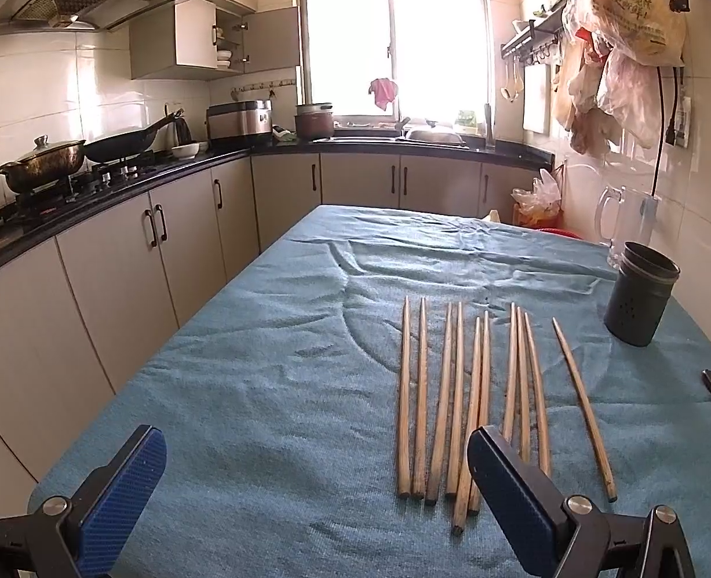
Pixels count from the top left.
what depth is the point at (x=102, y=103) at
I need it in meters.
1.169 meters.
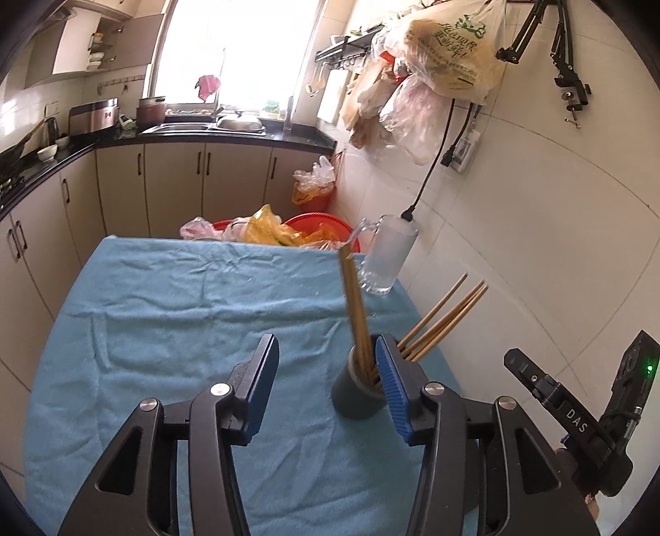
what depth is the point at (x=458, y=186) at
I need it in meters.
0.533 meters.
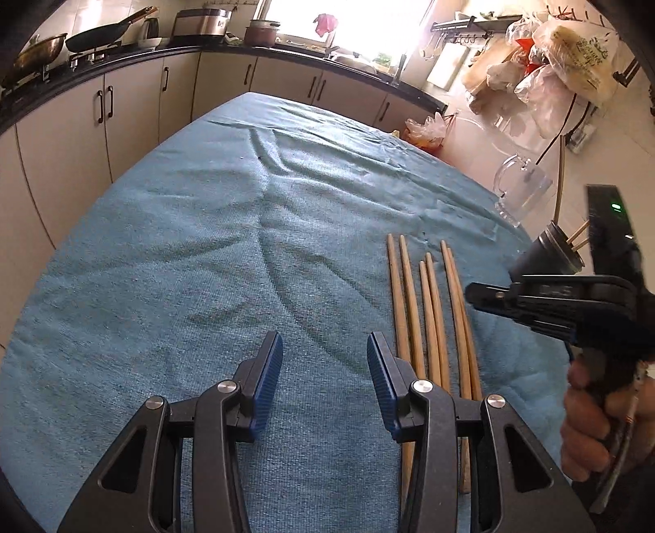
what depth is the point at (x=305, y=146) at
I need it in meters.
0.290 meters.
